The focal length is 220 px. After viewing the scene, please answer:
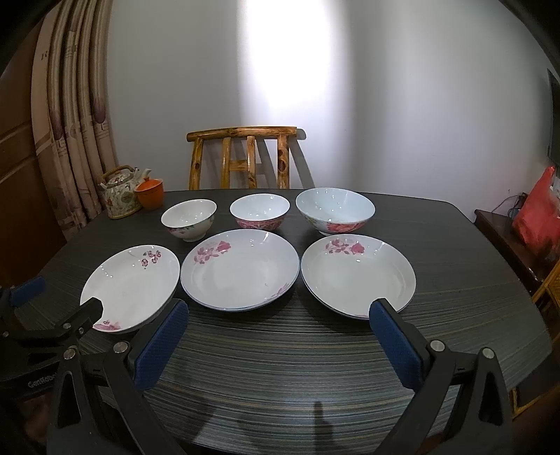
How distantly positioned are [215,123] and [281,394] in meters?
0.849

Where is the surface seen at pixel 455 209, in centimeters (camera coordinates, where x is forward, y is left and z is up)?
(56.0, -61.5, 9.8)

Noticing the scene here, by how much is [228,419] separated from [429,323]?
0.288 meters

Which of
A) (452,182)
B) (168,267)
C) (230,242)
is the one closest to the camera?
(168,267)

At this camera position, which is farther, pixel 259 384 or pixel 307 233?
pixel 307 233

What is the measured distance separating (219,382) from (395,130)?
0.867 metres

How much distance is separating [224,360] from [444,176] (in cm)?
97.2

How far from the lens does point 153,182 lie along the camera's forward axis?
528 mm

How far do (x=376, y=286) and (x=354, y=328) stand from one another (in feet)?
0.266

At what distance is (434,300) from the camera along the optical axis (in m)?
0.271

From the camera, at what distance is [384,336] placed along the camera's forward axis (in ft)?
0.296

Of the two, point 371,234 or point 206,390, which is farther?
point 371,234

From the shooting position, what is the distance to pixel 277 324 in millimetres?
262

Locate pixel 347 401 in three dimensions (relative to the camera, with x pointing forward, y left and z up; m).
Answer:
(0.170, -0.072, -0.173)

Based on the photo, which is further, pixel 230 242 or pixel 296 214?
pixel 296 214

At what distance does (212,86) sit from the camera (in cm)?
64.2

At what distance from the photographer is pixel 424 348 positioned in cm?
6.2

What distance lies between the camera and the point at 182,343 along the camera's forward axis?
0.753 feet

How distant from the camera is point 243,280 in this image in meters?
0.320

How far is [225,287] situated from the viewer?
0.305m

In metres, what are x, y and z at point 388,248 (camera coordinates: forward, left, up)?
(0.332, -0.185, -0.018)

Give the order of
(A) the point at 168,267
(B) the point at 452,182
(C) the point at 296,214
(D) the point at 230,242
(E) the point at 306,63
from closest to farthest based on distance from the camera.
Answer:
(A) the point at 168,267
(D) the point at 230,242
(C) the point at 296,214
(E) the point at 306,63
(B) the point at 452,182

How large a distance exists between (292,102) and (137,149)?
747mm
